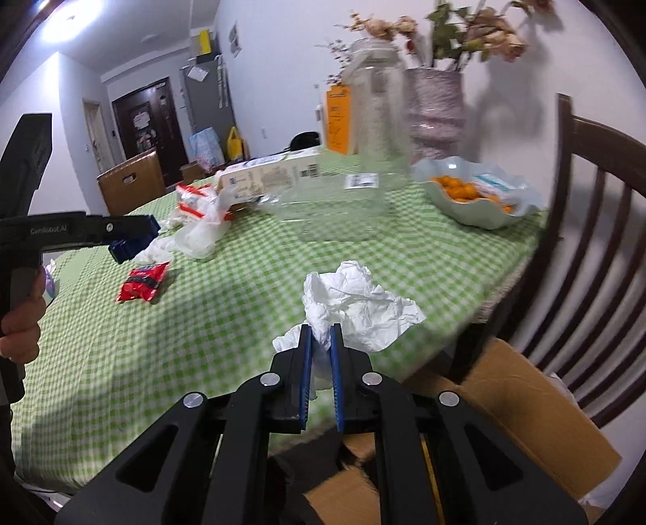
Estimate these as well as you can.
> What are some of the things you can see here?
Table, checkered tablecloth, crumpled tissue, red packet, glass jar, flowers in a vase, bowl, wooden chair, cardboard boxes.
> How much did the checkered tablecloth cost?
Can't tell from the photo.
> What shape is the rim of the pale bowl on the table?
The bowl has a wavy, scalloped rim.
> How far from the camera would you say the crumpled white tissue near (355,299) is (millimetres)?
About 140 millimeters.
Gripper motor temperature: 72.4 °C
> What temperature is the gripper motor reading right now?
The gripper motor is reading 72.4 °C.
